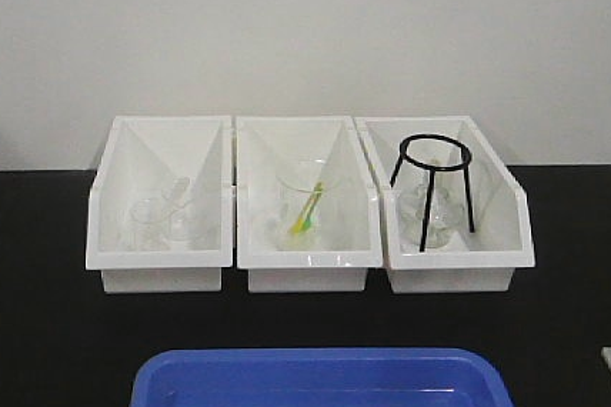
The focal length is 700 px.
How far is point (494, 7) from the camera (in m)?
0.939
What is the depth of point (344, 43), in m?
0.947
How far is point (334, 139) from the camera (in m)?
0.923
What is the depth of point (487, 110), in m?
0.999
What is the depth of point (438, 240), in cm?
85.9
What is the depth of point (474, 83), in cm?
98.0
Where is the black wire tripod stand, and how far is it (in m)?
(404, 159), 0.927 m
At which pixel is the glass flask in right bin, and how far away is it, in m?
(446, 230), 0.864 m
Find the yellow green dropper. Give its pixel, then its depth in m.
(303, 224), 0.859 m
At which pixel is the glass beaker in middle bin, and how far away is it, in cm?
(301, 190), 93.8 cm
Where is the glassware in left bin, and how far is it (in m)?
(153, 223), 0.884 m
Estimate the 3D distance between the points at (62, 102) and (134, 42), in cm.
13.9
